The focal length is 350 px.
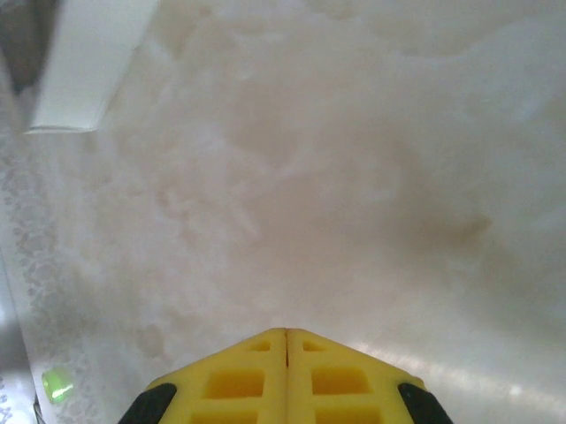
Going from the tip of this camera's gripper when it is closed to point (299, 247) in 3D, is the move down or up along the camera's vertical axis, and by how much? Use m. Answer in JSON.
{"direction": "up", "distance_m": 0.023}

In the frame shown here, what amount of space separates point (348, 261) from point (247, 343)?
2.04 inches

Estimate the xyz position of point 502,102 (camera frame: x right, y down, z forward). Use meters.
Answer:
(0.052, -0.027, 0.082)

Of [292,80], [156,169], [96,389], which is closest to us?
[292,80]

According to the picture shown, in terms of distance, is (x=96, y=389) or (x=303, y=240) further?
(x=96, y=389)

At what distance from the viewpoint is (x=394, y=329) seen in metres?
0.113

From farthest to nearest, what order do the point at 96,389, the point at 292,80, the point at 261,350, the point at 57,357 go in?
the point at 57,357 > the point at 96,389 > the point at 292,80 > the point at 261,350

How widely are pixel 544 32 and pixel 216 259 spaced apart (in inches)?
5.72

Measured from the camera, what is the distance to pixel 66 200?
30.4 cm

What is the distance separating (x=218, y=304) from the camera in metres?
0.177

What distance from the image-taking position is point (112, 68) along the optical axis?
0.189 m

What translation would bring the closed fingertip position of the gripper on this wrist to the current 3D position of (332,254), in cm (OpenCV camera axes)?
(1.7, -2.1, 3.1)

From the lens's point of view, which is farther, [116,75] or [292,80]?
[116,75]

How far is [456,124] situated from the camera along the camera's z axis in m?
0.089

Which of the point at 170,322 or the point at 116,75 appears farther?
the point at 170,322

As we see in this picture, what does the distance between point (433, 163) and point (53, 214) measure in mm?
363

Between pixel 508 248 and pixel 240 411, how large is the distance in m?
0.075

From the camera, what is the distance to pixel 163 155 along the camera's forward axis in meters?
0.185

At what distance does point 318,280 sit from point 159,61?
0.428 feet

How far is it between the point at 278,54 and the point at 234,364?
10.2cm

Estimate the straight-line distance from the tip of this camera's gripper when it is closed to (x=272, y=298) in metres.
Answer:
0.057

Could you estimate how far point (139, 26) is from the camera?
0.169 metres

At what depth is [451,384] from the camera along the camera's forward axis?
10.4cm

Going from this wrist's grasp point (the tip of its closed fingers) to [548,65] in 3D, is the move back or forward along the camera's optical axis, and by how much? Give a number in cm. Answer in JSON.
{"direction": "back", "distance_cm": 1.8}

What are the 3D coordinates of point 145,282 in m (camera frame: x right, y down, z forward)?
(-0.092, 0.044, 0.230)

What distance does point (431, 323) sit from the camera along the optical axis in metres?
0.105

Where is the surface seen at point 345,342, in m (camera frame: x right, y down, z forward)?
(0.023, 0.047, 0.128)
